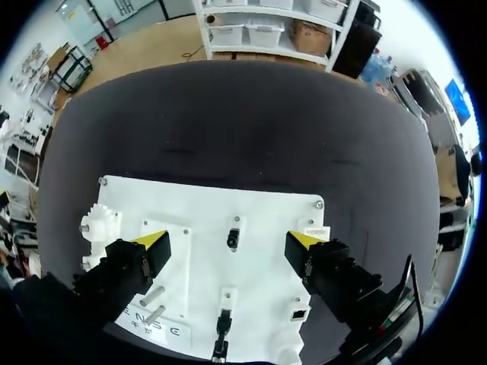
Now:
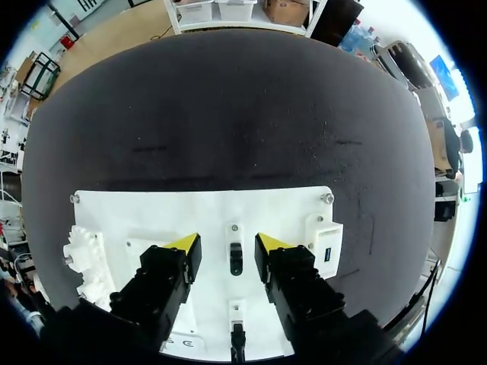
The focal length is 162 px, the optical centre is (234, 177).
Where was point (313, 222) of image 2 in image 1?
[304, 223]
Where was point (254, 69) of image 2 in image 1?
[268, 95]
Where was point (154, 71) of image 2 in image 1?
[186, 87]
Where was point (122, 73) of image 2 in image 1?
[158, 84]
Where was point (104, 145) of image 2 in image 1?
[137, 141]
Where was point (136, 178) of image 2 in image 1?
[162, 171]
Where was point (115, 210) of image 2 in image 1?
[138, 194]
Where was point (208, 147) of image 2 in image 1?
[224, 155]
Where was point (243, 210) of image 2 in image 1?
[246, 206]
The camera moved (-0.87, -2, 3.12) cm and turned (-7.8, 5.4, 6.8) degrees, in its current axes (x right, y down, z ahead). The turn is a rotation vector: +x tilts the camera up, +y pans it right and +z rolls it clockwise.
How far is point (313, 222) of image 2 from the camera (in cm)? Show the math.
Same point in image 1: (304, 223)
Lens distortion: too large to triangulate
Depth ≈ 12.6 cm
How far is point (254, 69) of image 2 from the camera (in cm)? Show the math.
Same point in image 1: (268, 95)
Lens distortion: too large to triangulate
Depth ≈ 14.9 cm
